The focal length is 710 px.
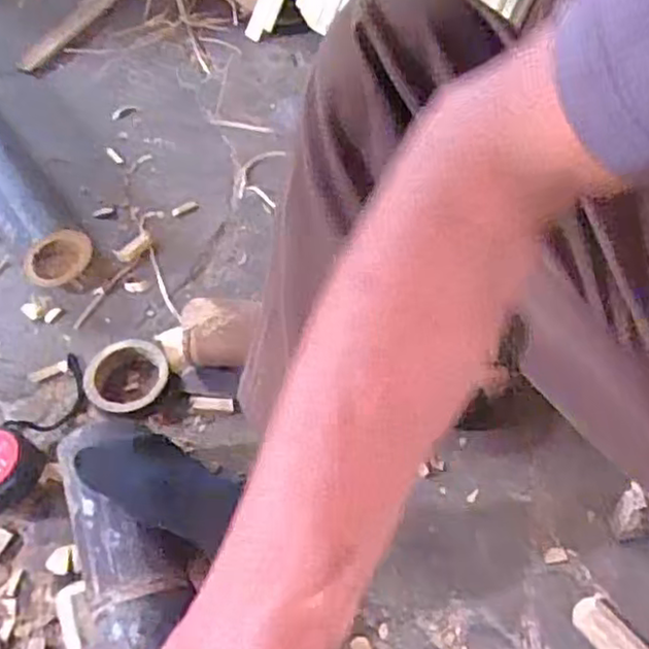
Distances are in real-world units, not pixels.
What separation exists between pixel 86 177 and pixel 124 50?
29.6 centimetres

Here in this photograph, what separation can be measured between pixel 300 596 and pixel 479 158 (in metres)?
0.164

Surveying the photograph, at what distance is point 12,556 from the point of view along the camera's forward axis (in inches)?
25.17

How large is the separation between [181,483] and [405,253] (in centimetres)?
39.8

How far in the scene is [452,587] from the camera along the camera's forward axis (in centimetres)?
61.1

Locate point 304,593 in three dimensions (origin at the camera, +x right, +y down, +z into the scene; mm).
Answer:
(-6, 80, 218)

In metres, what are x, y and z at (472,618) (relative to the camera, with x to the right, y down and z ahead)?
(0.120, 0.238, 0.596)

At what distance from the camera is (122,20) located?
112.5 cm

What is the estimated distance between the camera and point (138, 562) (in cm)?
55.3

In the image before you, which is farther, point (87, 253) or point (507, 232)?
point (87, 253)

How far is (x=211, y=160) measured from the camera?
0.934 metres

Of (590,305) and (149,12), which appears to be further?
(149,12)

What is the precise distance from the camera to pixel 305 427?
24.0 cm

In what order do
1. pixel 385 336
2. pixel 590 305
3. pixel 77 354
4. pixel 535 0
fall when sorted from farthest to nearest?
pixel 535 0 > pixel 77 354 > pixel 590 305 > pixel 385 336

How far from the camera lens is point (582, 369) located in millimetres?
422

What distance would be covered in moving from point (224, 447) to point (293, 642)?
0.484 metres

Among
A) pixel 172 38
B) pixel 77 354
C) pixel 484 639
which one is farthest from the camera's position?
pixel 172 38

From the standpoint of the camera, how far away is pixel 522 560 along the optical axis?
24.49 inches

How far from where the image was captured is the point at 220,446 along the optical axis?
690 millimetres

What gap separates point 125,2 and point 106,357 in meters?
0.706

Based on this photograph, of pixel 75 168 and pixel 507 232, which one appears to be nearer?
pixel 507 232

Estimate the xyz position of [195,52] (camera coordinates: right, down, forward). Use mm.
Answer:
(-202, -426, 1084)
